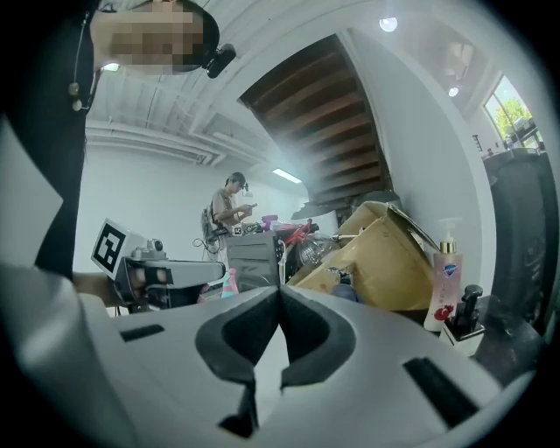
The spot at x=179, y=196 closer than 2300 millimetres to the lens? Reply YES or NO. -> YES.
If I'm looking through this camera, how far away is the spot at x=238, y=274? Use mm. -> 886 millimetres.
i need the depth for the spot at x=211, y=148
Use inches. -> 66.1 inches.
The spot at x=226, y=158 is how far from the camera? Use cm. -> 231.6 centimetres.
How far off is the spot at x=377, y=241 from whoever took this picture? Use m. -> 0.287 metres.
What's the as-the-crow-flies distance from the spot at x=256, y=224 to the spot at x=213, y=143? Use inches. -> 63.3 inches.
